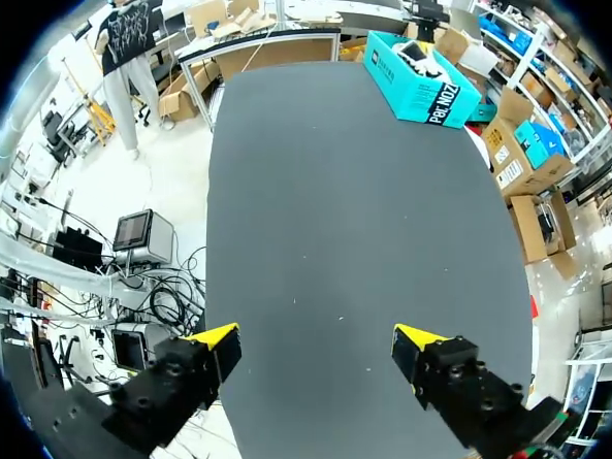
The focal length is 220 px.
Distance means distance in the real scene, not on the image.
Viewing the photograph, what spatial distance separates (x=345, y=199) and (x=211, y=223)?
246mm

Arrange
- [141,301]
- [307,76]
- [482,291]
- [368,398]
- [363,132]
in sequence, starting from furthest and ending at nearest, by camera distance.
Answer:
[141,301], [307,76], [363,132], [482,291], [368,398]

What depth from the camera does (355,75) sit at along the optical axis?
55.0cm

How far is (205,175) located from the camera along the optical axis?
129.2 cm

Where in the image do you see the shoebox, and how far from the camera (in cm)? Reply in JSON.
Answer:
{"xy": [423, 79], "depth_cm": 33.6}

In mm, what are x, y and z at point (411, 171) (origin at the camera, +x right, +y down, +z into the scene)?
(217, -124, 403)

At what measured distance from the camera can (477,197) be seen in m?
0.385

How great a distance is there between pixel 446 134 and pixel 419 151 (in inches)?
5.73

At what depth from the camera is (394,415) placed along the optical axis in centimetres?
23.7

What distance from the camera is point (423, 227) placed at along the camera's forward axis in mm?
357

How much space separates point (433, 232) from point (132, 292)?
4.065 feet

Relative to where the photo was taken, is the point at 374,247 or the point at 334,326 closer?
the point at 334,326

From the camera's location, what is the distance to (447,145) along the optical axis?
0.440 m

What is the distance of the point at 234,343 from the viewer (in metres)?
0.092

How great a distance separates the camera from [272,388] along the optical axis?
0.265 metres

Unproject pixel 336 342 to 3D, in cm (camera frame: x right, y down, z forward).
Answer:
(4.6, 17.0, 29.1)

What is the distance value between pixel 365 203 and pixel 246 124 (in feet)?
1.105

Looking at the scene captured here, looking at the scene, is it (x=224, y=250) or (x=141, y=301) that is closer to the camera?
(x=224, y=250)
